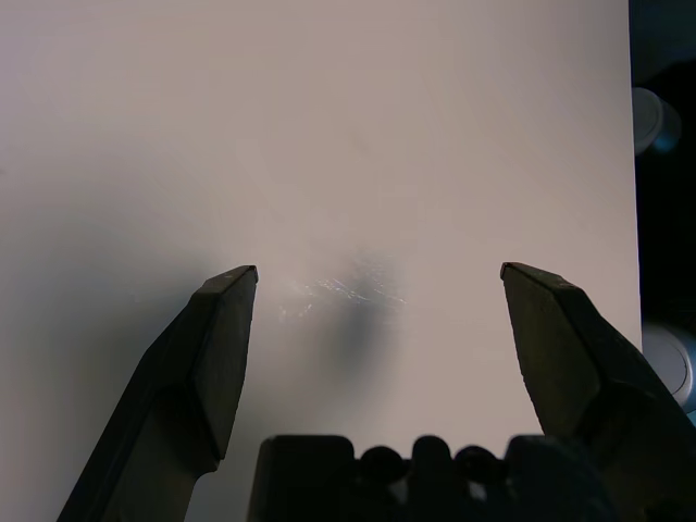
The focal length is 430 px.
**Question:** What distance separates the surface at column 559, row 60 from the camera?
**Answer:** Approximately 9.0 in.

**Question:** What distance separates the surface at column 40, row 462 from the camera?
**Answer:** Approximately 4.9 in.

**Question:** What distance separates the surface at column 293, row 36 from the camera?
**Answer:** Approximately 7.2 in.

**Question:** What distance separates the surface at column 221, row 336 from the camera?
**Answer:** Approximately 3.6 in.

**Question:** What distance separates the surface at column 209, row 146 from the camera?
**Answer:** Approximately 6.3 in.

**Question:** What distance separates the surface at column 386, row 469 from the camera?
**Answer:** Approximately 2.4 in.

